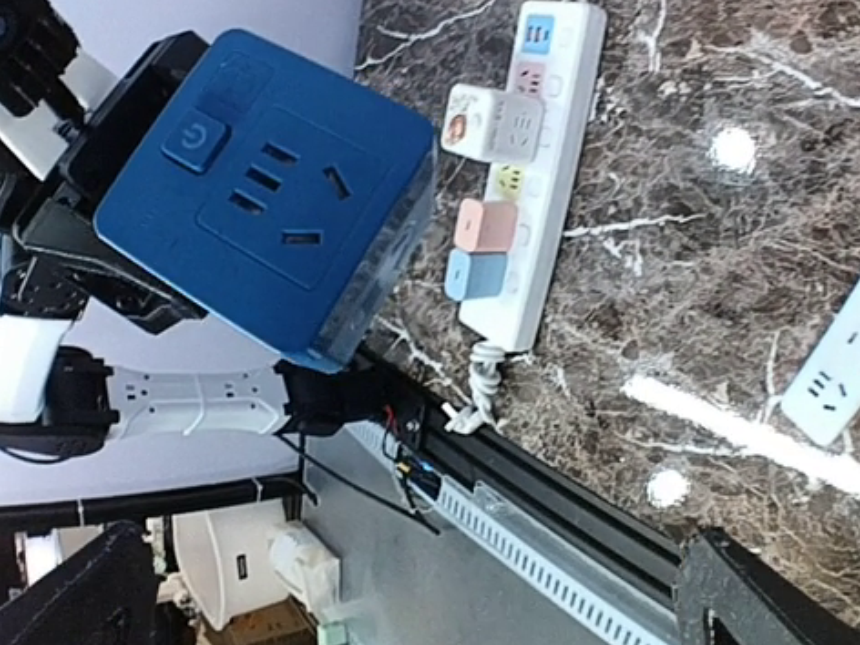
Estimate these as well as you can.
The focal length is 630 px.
<question>fingertips to the right of the blue cube plug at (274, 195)? Yes or no?</question>
<answer>yes</answer>
<question>Should the gripper be moved down or up in the picture so that it moves away from the blue cube plug?</question>
<answer>down</answer>
<question>Would the fingertips end up beyond the blue cube plug if the gripper moved forward exactly 100 millimeters? Yes or no?</question>
<answer>yes</answer>
